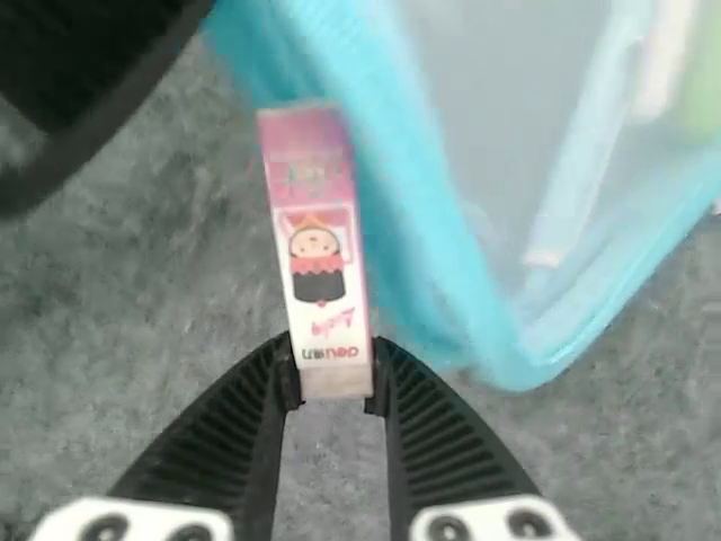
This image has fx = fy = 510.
Prompt: Along the viewing direction, how far away is the spot at pixel x=167, y=152?
A) 18.0 centimeters
B) 25.3 centimeters
C) 35.5 centimeters
D) 49.9 centimeters
Response: A

Prompt: If I'm looking through this camera, how far away is the spot at pixel x=219, y=162?
A) 37.6 centimeters
B) 18.1 centimeters
Response: B

Prompt: Which one is less deep in the scene, the spot at pixel x=232, y=461 or the spot at pixel x=646, y=356?
A) the spot at pixel x=646, y=356
B) the spot at pixel x=232, y=461
Response: B

Prompt: What's the range from the camera to the spot at pixel x=611, y=475?
A) 11.9 centimeters
B) 22.4 centimeters
Response: B

Prompt: Would the spot at pixel x=198, y=298 be more than 8 centimeters from the camera in this shot?
A) Yes
B) No
Response: A

